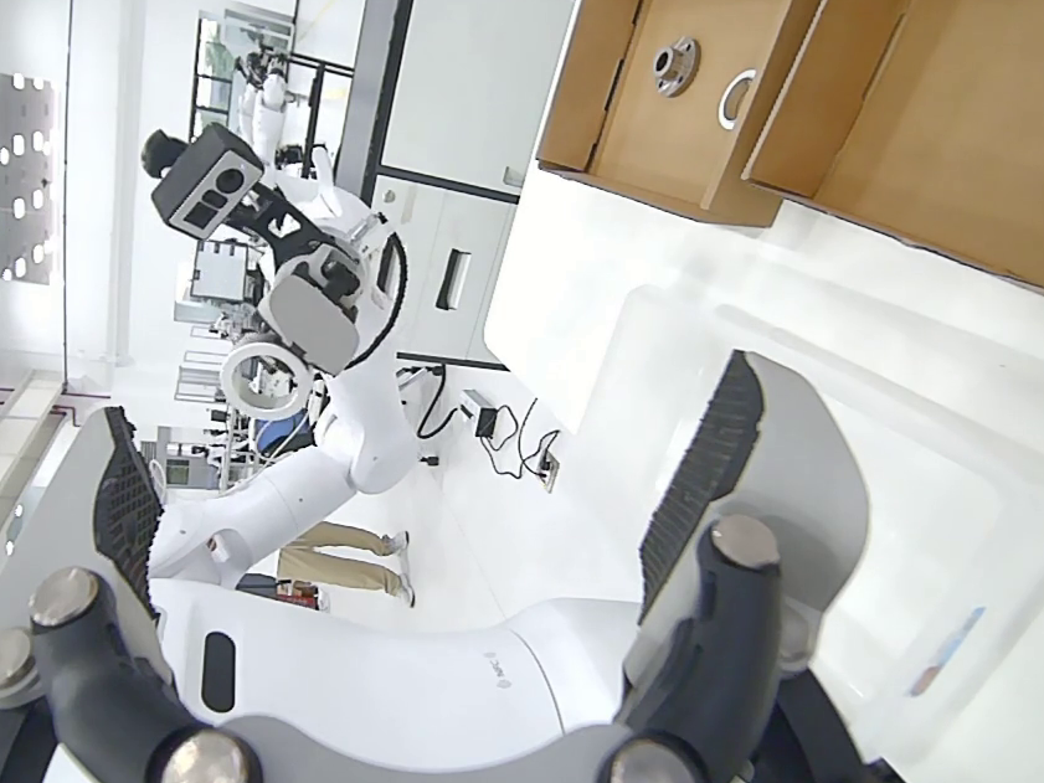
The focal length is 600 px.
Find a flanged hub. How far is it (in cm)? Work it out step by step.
Position in the image: (672, 65)
Endpoints: (660, 94), (688, 38)
Apparent size = √((688 - 660)² + (94 - 38)²) = 63 px
Real size ≈ 5.7 cm
Depth = focal length × real size / apparent size = 600 × 5.7 / 63 = 54.3 cm
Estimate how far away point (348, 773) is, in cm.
6.0
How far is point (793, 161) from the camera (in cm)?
41.1
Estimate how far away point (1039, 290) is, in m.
0.262
